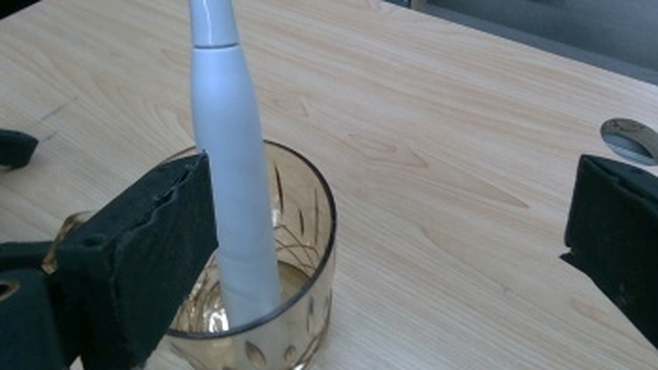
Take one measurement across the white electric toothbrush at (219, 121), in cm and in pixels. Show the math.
Physical size ≈ 2.1 cm
Opposite edges: (195, 125), (257, 116)
Size in pixels = √((257 − 195)² + (125 − 116)²) = 63 px
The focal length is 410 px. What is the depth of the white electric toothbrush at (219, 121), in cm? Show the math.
Distance from the camera = focal length × physical size ÷ size in pixels = 410 × 2.1 ÷ 63 = 13.7 cm
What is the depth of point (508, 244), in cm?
25.3
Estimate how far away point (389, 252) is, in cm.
24.6
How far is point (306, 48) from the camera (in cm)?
37.5
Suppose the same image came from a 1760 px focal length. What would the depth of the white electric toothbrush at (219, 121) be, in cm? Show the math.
Distance from the camera = focal length × physical size ÷ size in pixels = 1760 × 2.1 ÷ 63 = 58.7 cm
